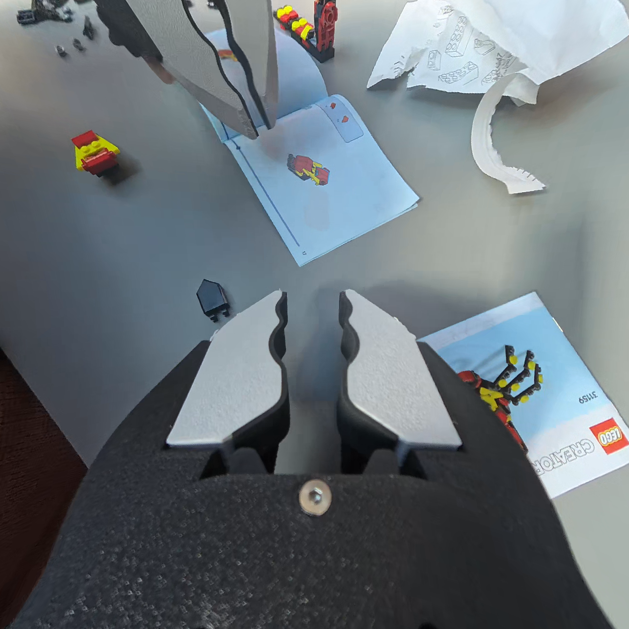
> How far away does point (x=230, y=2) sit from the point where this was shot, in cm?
About 13.0cm from the camera.
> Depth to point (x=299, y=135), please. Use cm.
Its depth is about 21.3cm.
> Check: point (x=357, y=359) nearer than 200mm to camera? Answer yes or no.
yes
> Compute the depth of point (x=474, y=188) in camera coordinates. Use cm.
It's about 20.5cm away.
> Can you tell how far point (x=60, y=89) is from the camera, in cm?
Close to 23.5cm.
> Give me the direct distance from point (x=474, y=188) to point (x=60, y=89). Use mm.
Somewhere around 367mm.
